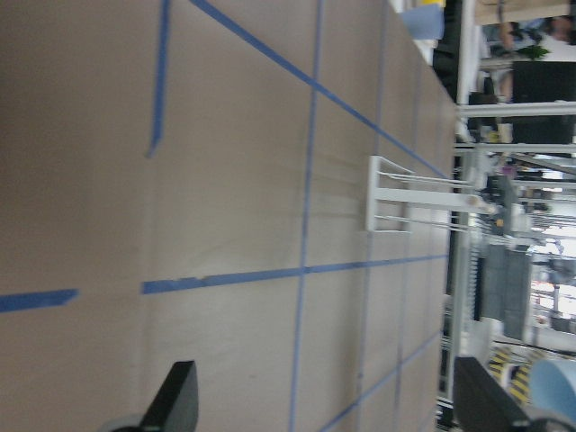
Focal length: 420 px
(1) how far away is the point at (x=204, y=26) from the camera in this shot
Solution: ~35.6 centimetres.
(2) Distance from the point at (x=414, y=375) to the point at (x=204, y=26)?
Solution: ~98.1 centimetres.
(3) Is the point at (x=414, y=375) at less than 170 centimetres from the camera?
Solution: Yes.
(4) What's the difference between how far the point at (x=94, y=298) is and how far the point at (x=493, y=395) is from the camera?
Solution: ~18.0 centimetres.
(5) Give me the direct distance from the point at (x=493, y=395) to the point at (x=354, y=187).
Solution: ~56.5 centimetres.
